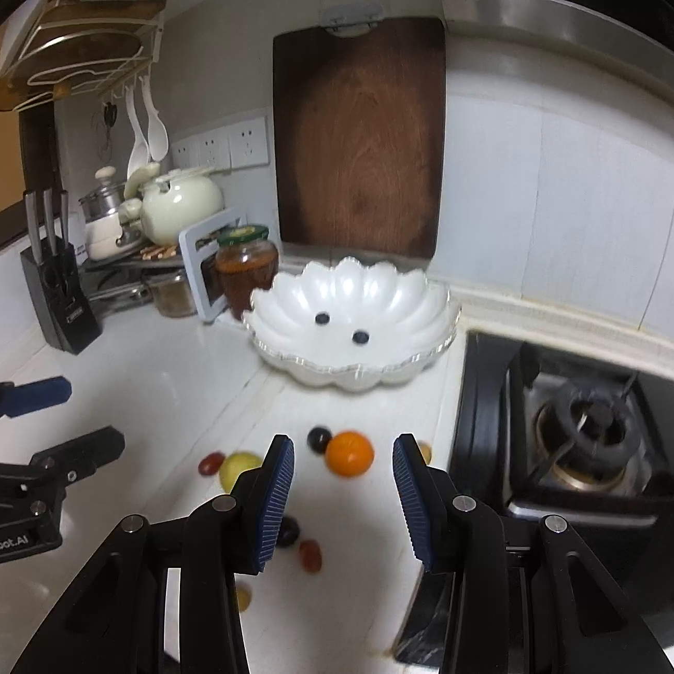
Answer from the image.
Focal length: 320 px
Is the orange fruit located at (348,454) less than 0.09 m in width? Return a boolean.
true

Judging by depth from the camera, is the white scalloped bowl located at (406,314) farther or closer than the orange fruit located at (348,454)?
farther

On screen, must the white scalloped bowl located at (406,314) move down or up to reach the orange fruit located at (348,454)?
down

